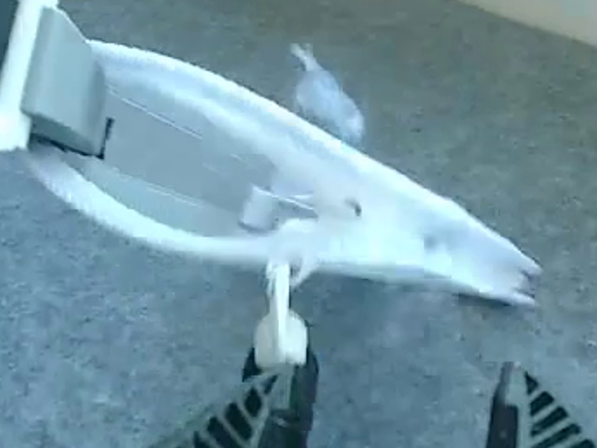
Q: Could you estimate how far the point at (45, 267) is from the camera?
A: 39.2 centimetres
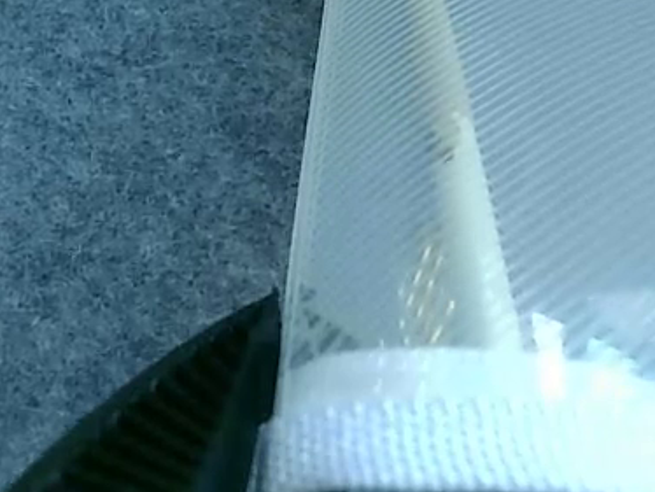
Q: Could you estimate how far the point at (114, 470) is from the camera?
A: 9.5 centimetres
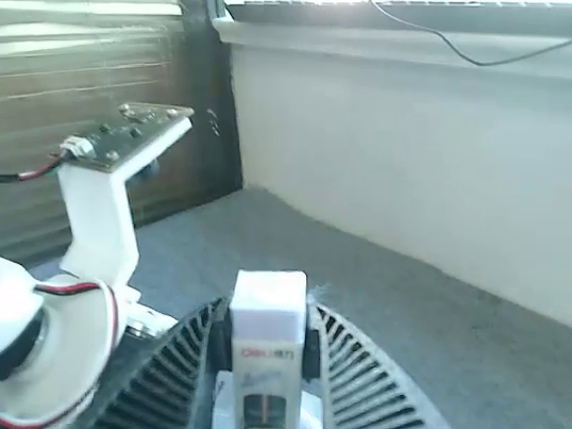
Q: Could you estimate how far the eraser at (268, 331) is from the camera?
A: 11.9 centimetres
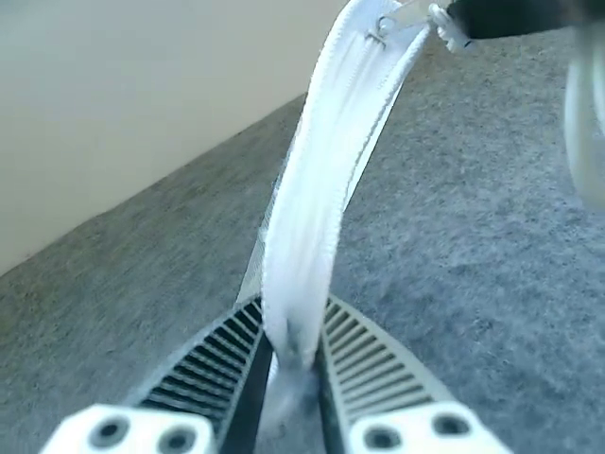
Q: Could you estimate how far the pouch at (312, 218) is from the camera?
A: 11.6 centimetres
